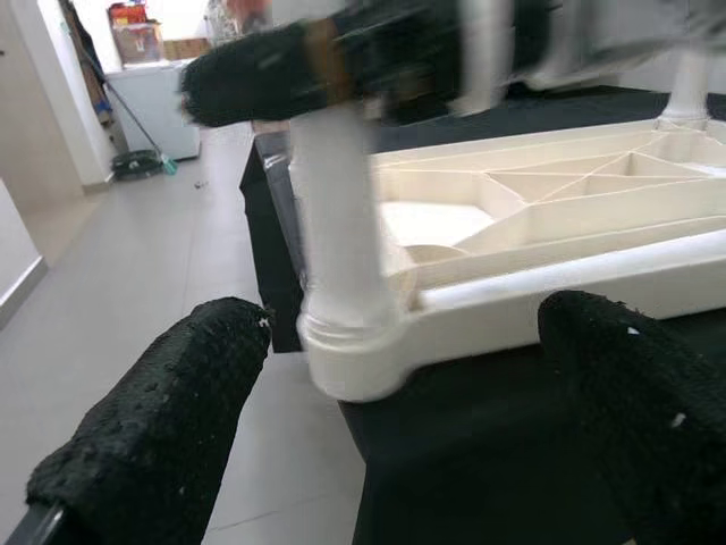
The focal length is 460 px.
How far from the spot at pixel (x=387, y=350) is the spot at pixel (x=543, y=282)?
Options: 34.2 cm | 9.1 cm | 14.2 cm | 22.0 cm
9.1 cm
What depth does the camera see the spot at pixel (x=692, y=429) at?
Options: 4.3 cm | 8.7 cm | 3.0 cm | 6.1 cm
6.1 cm
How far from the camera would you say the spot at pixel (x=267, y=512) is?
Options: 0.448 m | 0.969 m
0.969 m
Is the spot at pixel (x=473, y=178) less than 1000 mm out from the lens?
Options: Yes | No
Yes
